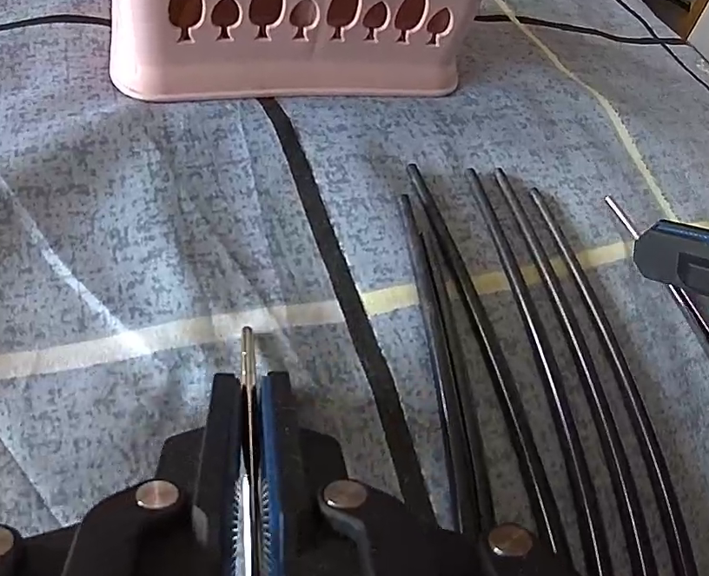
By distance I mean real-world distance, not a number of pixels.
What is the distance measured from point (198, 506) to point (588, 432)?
0.406 feet

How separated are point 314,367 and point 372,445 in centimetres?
2.5

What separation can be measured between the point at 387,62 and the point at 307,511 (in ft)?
0.570

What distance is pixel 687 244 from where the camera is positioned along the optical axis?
0.166 m

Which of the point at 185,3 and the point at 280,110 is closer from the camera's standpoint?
the point at 185,3

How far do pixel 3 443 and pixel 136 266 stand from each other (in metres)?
0.060

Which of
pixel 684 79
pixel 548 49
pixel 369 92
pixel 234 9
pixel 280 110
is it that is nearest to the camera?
pixel 234 9

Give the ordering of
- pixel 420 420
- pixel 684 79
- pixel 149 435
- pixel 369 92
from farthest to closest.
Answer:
pixel 684 79, pixel 369 92, pixel 420 420, pixel 149 435

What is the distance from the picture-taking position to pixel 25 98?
15.8cm

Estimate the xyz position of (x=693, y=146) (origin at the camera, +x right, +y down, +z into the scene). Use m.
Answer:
(0.204, -0.076, 0.260)

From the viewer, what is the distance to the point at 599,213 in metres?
0.202

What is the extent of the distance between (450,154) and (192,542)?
164 mm

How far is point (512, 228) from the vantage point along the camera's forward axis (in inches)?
7.32

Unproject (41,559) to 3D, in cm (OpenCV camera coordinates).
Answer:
(-4.4, 4.2, 6.2)

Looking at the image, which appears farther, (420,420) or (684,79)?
(684,79)

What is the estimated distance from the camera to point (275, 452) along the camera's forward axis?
9.2 centimetres

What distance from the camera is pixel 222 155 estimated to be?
0.543 feet

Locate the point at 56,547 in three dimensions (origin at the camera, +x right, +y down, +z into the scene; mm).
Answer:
(-42, 41, 65)

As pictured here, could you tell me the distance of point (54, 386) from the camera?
4.52 inches

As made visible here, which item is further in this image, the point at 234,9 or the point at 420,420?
the point at 234,9

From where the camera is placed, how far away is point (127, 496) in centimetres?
7.5

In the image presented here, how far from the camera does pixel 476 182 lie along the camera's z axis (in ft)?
0.620
